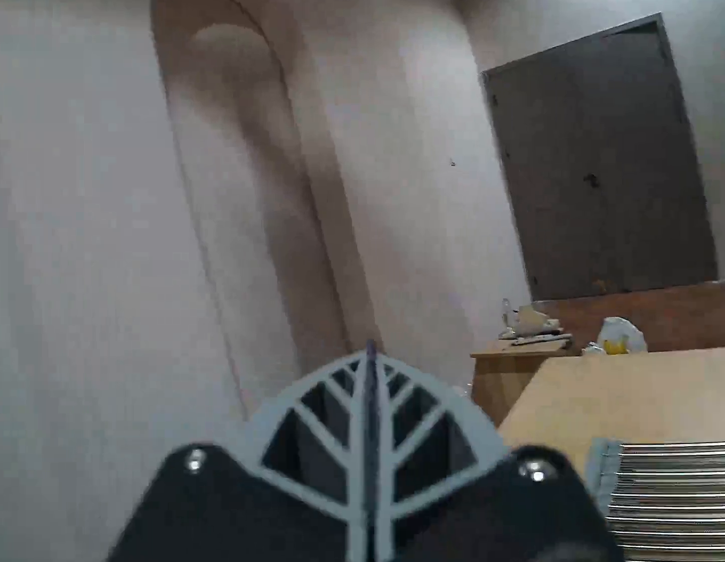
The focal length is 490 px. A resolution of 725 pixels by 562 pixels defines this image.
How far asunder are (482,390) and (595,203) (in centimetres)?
251.7

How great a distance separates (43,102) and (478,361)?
188.6 cm

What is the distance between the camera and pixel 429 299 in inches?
101.50

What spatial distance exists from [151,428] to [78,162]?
2.346ft

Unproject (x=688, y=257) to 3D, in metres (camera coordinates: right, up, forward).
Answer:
(2.595, 0.153, 3.648)

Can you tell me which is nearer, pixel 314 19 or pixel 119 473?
pixel 119 473

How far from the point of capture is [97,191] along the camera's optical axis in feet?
4.060

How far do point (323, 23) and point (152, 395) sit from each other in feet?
5.716

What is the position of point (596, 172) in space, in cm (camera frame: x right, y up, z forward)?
(196.8, 88.2, 390.8)

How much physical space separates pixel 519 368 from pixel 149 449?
4.882 feet

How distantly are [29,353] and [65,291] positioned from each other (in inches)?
7.58

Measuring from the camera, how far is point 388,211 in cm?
237.0

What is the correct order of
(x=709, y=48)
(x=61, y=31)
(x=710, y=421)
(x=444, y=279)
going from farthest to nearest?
(x=709, y=48) → (x=444, y=279) → (x=61, y=31) → (x=710, y=421)

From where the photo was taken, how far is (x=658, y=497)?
393 mm

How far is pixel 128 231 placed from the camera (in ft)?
4.256

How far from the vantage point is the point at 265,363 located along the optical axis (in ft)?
6.219

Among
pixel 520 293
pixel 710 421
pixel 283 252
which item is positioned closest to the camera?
pixel 710 421

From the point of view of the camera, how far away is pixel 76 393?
1.148m

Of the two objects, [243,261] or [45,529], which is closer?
[45,529]

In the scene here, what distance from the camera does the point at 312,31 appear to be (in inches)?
81.13

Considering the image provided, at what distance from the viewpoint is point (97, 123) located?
1.247 metres

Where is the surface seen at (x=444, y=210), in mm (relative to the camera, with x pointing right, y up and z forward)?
(570, 482, 3392)

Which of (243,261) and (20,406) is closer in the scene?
(20,406)
